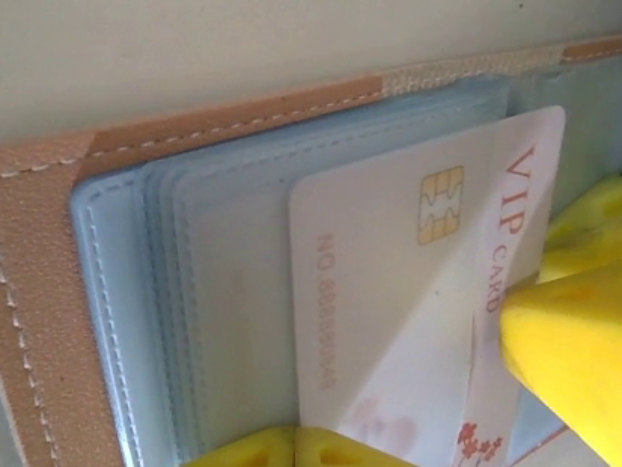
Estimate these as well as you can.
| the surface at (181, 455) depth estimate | 8.4 centimeters. |
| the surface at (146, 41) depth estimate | 7.0 centimeters. |
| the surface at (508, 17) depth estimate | 10.4 centimeters. |
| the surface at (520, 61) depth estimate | 10.4 centimeters. |
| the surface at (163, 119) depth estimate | 7.1 centimeters. |
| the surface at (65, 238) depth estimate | 6.7 centimeters. |
